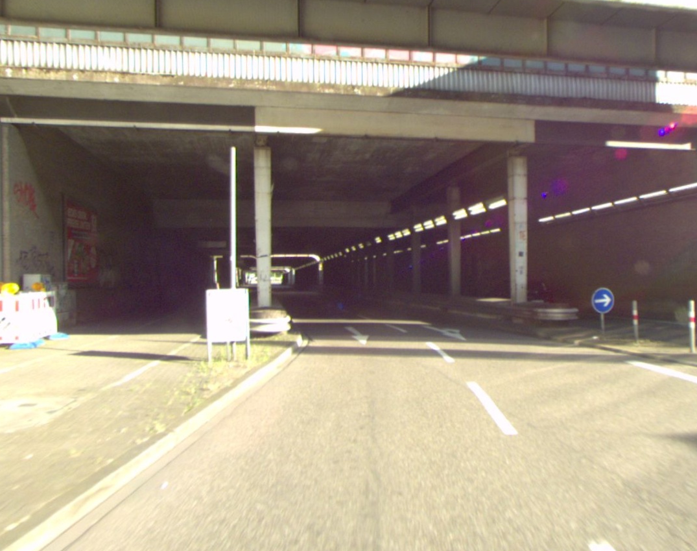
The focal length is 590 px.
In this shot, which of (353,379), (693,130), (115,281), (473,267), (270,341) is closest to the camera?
(353,379)

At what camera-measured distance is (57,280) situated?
18.2 m

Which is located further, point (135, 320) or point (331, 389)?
point (135, 320)

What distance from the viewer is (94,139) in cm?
1951

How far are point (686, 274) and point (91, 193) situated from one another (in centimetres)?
2089

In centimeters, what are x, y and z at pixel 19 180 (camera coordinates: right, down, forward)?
(-828, -239, 1568)

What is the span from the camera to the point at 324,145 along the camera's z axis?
2058cm

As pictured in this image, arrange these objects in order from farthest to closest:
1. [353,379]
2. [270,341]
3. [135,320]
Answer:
[135,320] > [270,341] > [353,379]

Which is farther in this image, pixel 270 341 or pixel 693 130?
pixel 693 130

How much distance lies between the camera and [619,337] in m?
14.9

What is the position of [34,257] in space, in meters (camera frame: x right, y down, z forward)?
(-8.37, -0.48, 16.51)

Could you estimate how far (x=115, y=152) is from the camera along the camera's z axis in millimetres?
21598

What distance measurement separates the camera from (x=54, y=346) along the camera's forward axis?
13.2 metres

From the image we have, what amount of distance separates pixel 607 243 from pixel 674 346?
38.2ft

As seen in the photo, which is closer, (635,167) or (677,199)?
(677,199)

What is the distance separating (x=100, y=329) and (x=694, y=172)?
63.1 feet

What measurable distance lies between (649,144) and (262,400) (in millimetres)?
15273

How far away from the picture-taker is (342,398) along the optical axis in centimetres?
821

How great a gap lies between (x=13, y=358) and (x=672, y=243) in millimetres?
19425

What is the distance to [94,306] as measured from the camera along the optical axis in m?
21.8

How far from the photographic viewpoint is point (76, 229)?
19859 mm

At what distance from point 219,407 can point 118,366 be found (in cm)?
405

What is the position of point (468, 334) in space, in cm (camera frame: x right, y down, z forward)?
(351, 169, 1674)
